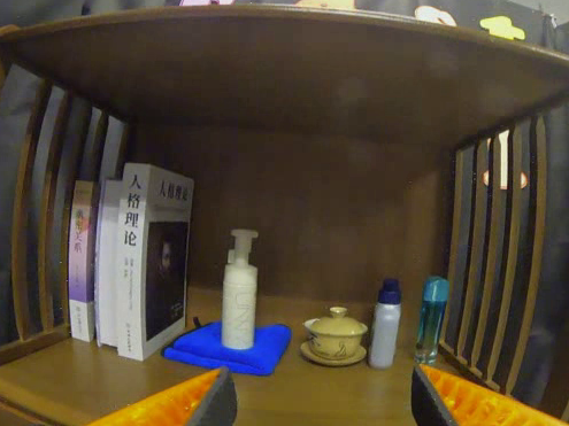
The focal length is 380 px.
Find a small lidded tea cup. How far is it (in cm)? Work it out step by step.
Location: (337, 334)
Endpoints: (305, 331), (362, 341)
Span in the image = √((362 − 305)² + (341 − 331)²) = 58 px
True span ≈ 7.2 cm
Distance from the camera = focal length × true span / span in the image = 380 × 7.2 / 58 = 47.2 cm
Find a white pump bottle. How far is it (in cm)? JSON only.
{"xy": [240, 296], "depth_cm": 45.5}
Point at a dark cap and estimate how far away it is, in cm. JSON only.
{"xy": [390, 289], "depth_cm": 45.7}
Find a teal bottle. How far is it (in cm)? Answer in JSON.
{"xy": [430, 315], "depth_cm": 47.6}
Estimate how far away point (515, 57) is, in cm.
24.4
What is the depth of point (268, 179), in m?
0.566
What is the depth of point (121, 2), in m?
0.918
